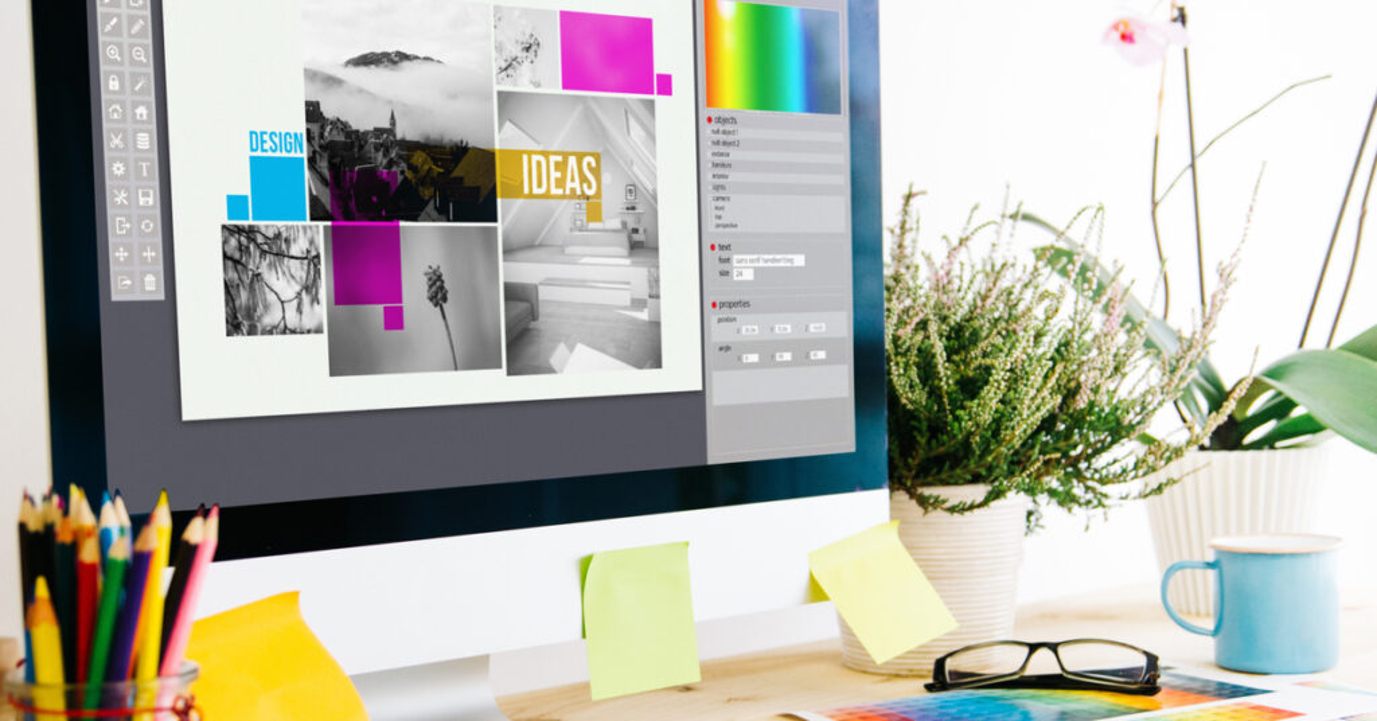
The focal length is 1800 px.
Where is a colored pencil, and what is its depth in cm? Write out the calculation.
Location: (155, 595)
Edges: (145, 679), (166, 491)
Apparent size = √((166 - 145)² + (679 - 491)²) = 189 px
Real size ≈ 9.2 cm
Depth = focal length × real size / apparent size = 1800 × 9.2 / 189 = 87.6 cm
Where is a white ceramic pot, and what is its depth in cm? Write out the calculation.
Location: (956, 573)
Edges: (900, 674), (1007, 498)
Apparent size = √((1007 - 900)² + (674 - 498)²) = 206 px
Real size ≈ 15.0 cm
Depth = focal length × real size / apparent size = 1800 × 15.0 / 206 = 131.1 cm
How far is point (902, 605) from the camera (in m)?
1.254
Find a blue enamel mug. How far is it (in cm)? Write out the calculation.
Location: (1270, 603)
Edges: (1165, 573), (1337, 620)
Apparent size = √((1337 - 1165)² + (620 - 573)²) = 178 px
Real size ≈ 12.4 cm
Depth = focal length × real size / apparent size = 1800 × 12.4 / 178 = 125.4 cm
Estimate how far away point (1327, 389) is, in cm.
138.0
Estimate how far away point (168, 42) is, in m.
1.008
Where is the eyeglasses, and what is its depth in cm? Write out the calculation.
Location: (1068, 671)
Edges: (932, 666), (1155, 666)
Apparent size = 1155 - 932 = 223 px
Real size ≈ 15.8 cm
Depth = focal length × real size / apparent size = 1800 × 15.8 / 223 = 127.5 cm
